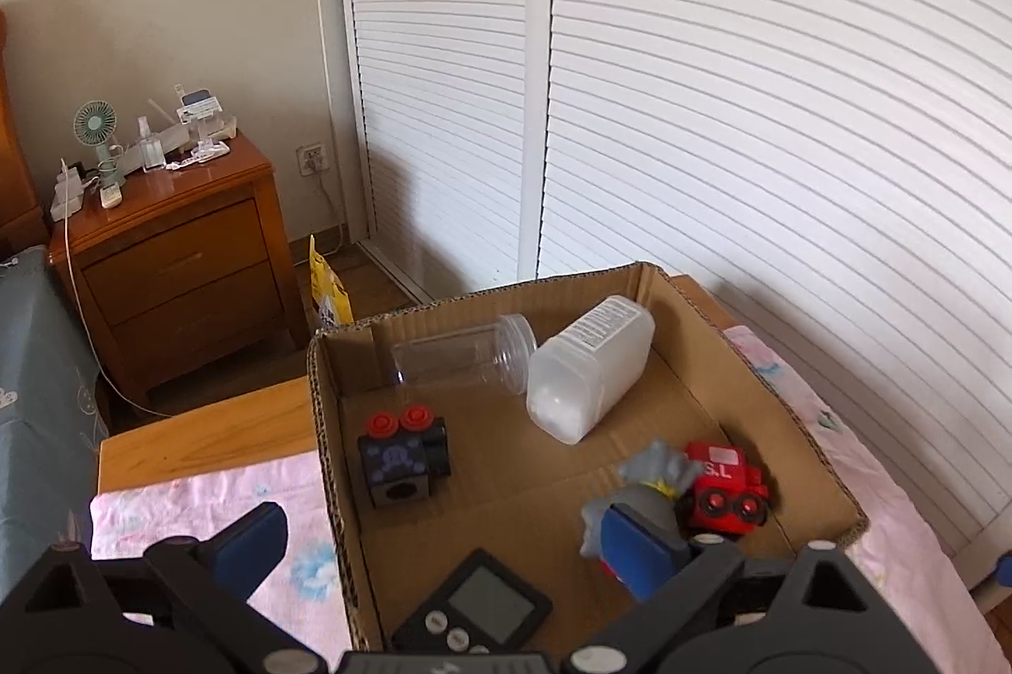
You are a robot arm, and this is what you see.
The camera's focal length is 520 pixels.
> Measure the black timer at <483, 609> to the cardboard box at <514, 491>, straight line.
In the real scene, the black timer at <483, 609> and the cardboard box at <514, 491> are separated by 7.9 cm, point to point.
> What's the range from the camera to the black timer?
From the lens, the black timer is about 24.4 cm away.
> what depth is the red toy car at
The distance between the camera and the red toy car comes out to 25.5 cm.
